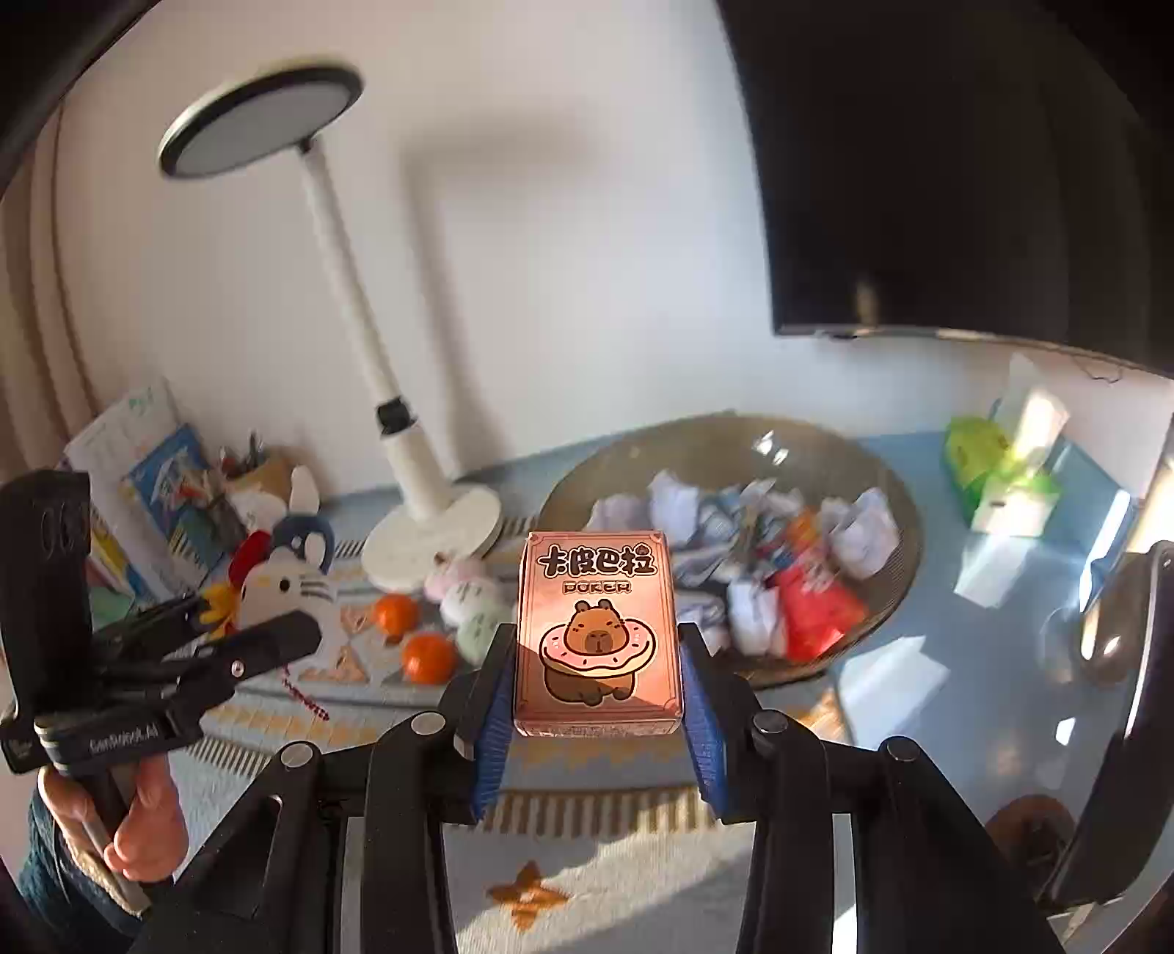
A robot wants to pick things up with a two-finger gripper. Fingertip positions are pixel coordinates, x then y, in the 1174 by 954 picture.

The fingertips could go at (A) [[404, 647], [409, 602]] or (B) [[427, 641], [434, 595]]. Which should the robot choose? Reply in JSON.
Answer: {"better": "A", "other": "slips"}

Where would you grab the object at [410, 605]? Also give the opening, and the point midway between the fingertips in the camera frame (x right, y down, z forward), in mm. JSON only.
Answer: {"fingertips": [[376, 634], [431, 614]], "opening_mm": 54, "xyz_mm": [-161, 88, 354]}

